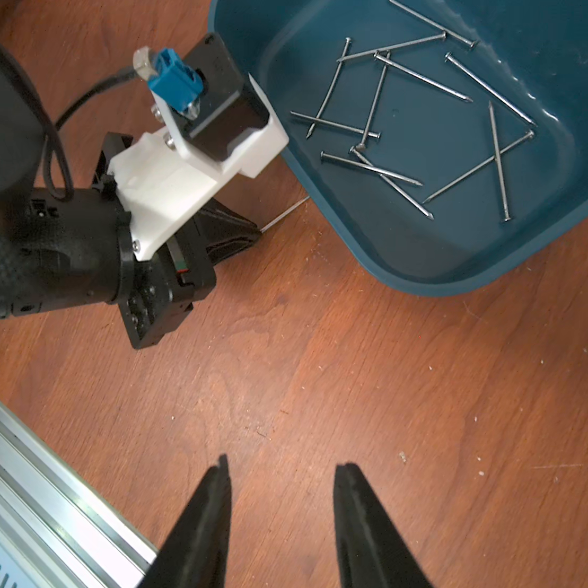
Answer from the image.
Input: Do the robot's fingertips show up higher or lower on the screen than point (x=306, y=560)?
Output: The robot's fingertips are higher in the image.
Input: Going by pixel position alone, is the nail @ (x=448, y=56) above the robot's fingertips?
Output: Yes.
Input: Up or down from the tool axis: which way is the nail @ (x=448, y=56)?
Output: In the tool frame, the vertical direction toward the nail @ (x=448, y=56) is up.
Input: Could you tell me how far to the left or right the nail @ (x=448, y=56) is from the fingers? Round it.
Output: Seen from the wrist camera, the nail @ (x=448, y=56) is offset from the fingertips by 4 in to the right.
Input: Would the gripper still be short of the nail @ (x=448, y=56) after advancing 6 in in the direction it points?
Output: Yes.
